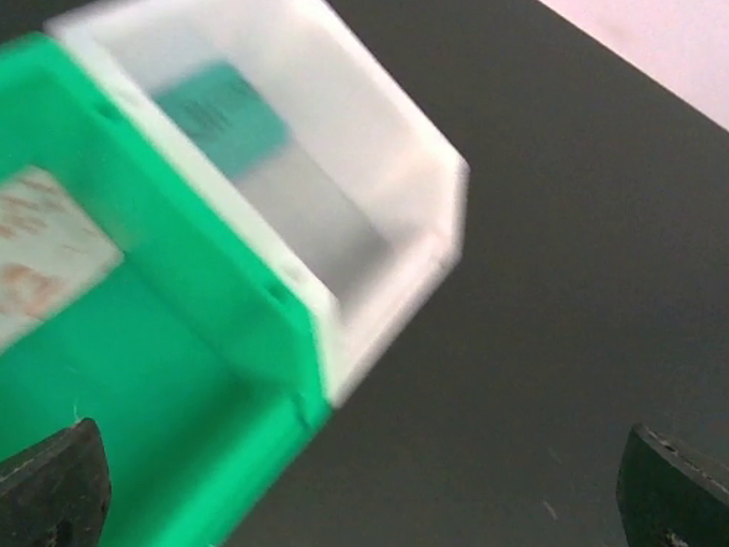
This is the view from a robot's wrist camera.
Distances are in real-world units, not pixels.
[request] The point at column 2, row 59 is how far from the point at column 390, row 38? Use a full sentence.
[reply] The direct distance between the point at column 390, row 38 and the point at column 2, row 59 works out to 0.279 m.
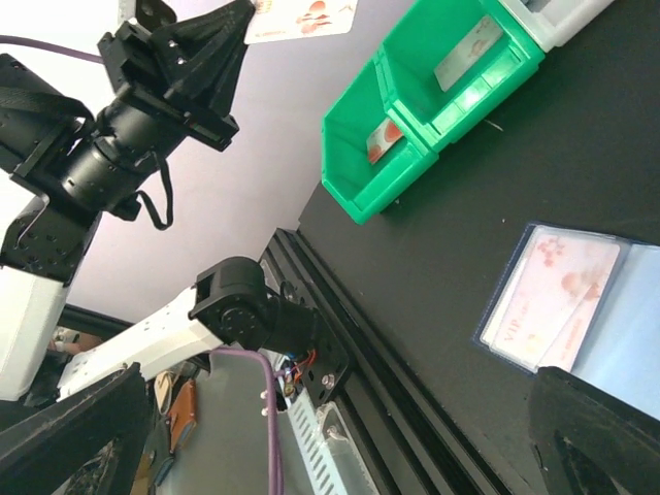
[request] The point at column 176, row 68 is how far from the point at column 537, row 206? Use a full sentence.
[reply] The direct distance between the point at column 537, row 206 and the point at column 176, row 68 works out to 0.289 m.
